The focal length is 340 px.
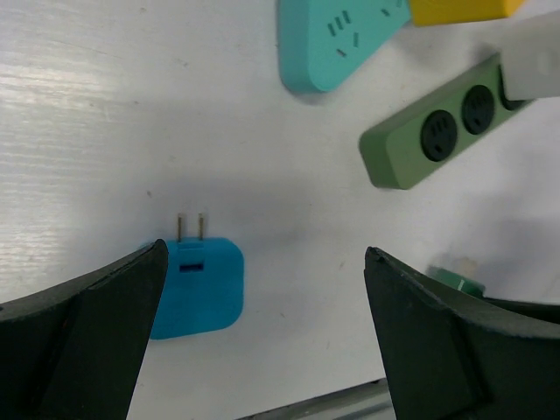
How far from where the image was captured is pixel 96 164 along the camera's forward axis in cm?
18.4

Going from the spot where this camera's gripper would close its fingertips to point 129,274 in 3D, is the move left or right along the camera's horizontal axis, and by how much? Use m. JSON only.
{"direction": "left", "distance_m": 0.043}

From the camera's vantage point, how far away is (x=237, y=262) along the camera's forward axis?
0.210m

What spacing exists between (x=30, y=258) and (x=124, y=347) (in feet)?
0.351

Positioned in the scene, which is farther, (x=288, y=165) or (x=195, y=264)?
(x=288, y=165)

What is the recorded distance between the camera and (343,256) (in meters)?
0.264

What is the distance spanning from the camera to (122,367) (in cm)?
10.9

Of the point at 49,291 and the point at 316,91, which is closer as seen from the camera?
the point at 49,291

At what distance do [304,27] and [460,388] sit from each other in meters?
0.183

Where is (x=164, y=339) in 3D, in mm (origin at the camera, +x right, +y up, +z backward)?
(-66, -74, -198)

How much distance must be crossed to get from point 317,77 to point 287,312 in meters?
0.161

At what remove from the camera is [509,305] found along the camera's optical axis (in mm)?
240

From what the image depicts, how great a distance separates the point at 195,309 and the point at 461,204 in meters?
0.251

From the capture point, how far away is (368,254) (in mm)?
144

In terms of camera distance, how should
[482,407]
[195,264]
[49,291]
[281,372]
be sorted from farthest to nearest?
[281,372]
[195,264]
[49,291]
[482,407]

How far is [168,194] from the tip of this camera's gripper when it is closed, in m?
0.084

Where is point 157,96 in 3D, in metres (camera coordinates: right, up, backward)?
(-0.068, 0.065, -0.191)

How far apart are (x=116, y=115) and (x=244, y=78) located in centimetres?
7.8

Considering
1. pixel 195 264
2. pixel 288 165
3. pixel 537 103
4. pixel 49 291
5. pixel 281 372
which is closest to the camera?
pixel 49 291

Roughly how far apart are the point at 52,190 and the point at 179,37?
108mm

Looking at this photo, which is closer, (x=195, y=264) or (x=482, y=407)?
(x=482, y=407)

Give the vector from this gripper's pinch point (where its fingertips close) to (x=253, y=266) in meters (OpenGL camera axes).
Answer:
(-0.011, -0.019, -0.084)

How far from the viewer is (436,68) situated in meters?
0.273

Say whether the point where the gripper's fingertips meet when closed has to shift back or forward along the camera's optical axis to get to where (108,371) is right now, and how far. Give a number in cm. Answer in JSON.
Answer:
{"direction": "back", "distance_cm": 4.9}

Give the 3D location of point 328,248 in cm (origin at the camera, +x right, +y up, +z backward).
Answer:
(3.7, -2.7, -25.7)

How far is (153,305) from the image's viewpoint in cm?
13.5

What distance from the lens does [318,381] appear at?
0.898ft
